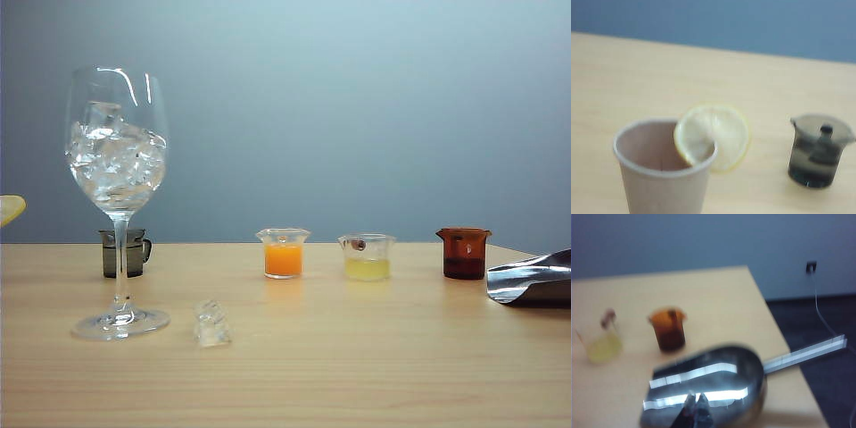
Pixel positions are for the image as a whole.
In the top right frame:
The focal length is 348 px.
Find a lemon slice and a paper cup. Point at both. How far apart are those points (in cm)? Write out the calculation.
Lemon slice: at (713, 138), depth ≈ 26.8 cm
Paper cup: at (664, 188), depth ≈ 24.1 cm
Gap in the image plane ≈ 4.8 cm
Depth gap = 26.8 - 24.1 = 2.7 cm
Straight-line distance = √(gap in the image plane² + depth gap²) = √(4.8² + 2.7²) = 5.5 cm
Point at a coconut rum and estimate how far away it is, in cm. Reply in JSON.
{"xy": [813, 175], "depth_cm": 36.4}
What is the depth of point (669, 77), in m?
0.598
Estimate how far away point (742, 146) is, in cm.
26.7
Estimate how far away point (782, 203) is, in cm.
34.9
